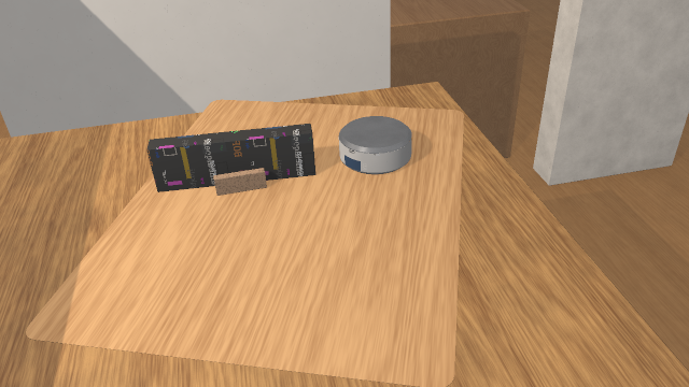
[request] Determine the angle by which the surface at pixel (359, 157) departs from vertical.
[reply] 0 degrees
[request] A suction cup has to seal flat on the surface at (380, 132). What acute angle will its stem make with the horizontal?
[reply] 90 degrees
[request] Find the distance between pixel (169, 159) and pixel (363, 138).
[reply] 8.5 inches
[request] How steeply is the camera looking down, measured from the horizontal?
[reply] 34 degrees
